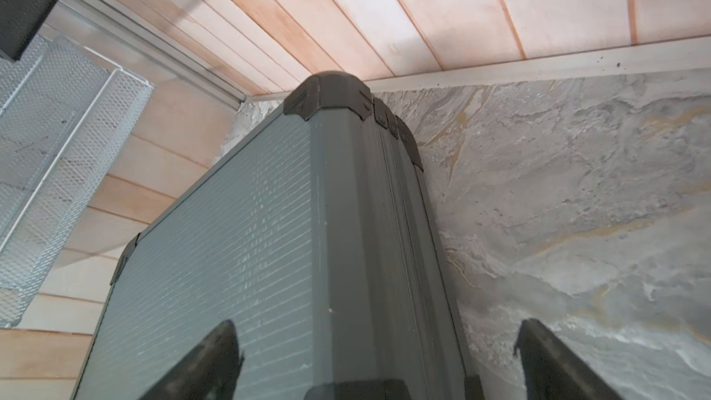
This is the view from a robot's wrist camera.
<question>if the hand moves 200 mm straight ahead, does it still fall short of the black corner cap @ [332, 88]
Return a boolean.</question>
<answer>False</answer>
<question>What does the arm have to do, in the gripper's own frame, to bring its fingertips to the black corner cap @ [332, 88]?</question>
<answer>Left: 0.029 m, up: 0.044 m, forward: 0.108 m</answer>
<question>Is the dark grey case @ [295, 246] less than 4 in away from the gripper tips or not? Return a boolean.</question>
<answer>True</answer>
